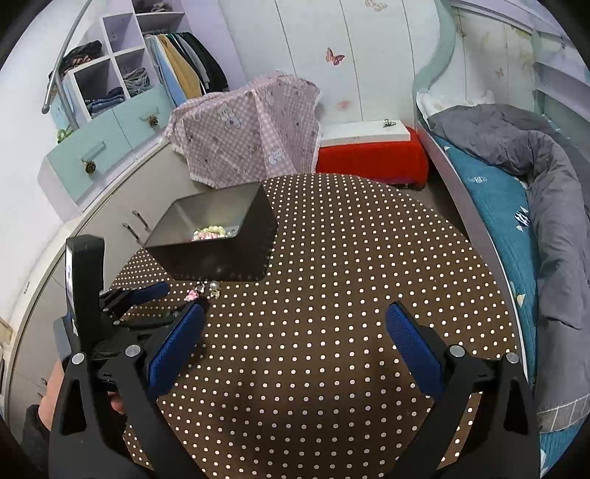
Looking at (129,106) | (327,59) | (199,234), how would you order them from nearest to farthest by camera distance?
(199,234) < (129,106) < (327,59)

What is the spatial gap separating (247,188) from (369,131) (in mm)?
1227

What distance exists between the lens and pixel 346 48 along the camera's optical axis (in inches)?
39.93

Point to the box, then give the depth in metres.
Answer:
[221, 240], 0.200 metres

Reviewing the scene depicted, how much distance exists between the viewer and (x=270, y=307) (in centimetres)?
21.5

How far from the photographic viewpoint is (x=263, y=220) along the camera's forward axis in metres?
0.25

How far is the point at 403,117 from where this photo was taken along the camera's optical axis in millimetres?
1267

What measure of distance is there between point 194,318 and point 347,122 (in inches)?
63.85

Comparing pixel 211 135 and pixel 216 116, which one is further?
pixel 211 135

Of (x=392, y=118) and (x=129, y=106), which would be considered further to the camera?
(x=392, y=118)

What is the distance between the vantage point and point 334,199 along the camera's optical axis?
0.30 m

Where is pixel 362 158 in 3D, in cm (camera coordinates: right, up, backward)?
(40.2, 48.4, -123.8)

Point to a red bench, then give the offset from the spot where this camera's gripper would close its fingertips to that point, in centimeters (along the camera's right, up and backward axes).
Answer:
(369,158), offset (44.0, 51.6, -110.1)

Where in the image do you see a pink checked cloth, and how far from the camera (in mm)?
(251, 125), 835 mm

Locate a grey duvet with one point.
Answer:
(535, 177)

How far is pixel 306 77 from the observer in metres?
1.22

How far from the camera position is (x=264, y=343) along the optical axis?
0.19 metres

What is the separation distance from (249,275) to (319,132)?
126.4cm

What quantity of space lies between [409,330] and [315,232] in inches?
7.74

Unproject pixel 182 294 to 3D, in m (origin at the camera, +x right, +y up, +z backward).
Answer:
(-0.138, -0.068, -0.254)

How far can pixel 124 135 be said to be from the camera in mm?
711
